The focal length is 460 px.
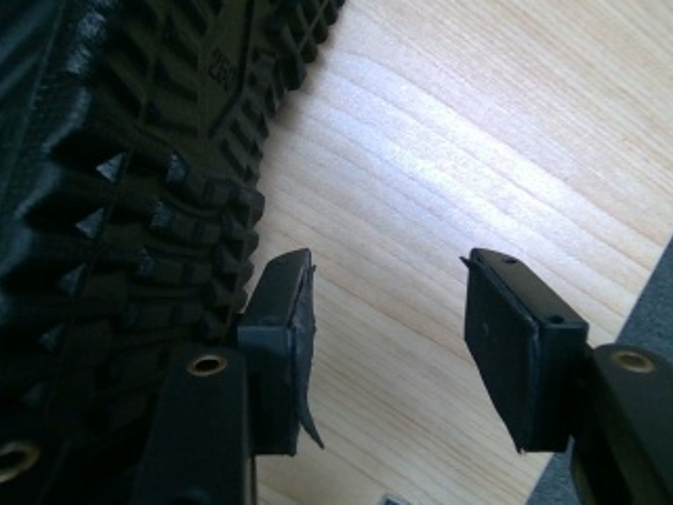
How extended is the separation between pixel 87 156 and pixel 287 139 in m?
0.092

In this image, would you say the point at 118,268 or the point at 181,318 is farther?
the point at 181,318

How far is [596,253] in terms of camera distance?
15.9cm

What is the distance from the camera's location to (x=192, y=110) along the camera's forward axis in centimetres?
9.5

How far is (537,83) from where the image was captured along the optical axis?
0.541 ft

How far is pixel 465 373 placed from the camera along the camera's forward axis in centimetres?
15.3

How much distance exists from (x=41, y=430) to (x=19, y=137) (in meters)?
0.040

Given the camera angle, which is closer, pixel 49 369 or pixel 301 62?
pixel 49 369

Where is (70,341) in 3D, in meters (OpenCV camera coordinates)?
(-0.043, 0.014, 0.075)

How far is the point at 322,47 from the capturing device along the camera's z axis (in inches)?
6.37

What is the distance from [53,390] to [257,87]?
84 mm

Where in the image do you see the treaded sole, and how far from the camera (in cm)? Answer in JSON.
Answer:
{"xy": [106, 158], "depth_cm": 7.4}

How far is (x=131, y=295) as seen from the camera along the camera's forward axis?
0.296 ft

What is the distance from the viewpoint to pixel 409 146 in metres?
0.160

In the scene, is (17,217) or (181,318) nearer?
(17,217)

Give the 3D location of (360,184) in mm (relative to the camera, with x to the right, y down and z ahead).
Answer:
(9, -24, 157)

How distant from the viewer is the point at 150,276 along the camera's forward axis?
91 millimetres

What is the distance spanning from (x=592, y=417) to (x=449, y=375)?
87mm
